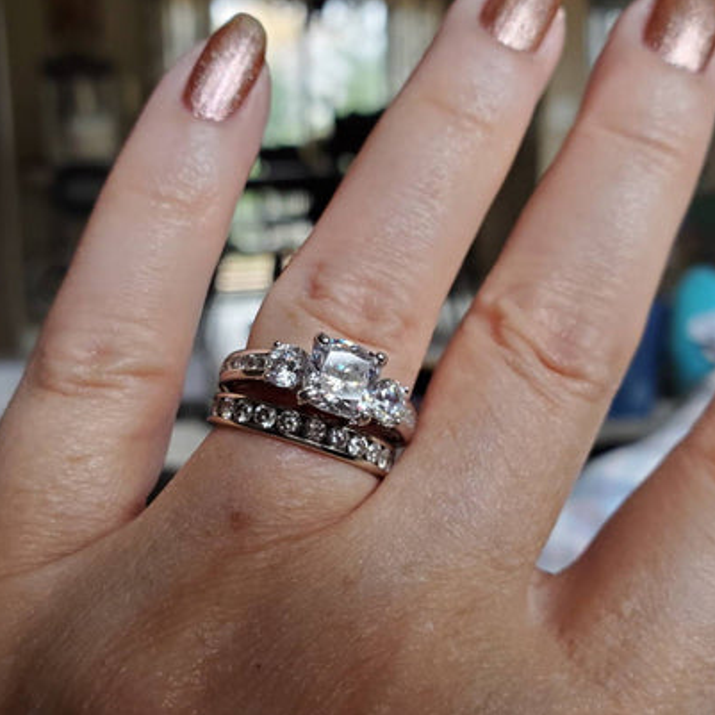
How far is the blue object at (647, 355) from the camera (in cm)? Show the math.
Edges: (663, 301), (614, 419)
Actual span ≈ 6.2 cm
Apparent span = sqrt((663 - 614)^2 + (419 - 301)^2) = 128 px
Focal length ≈ 860 px
Depth = focal length * actual span / apparent span = 860 * 6.2 / 128 = 41.7 cm
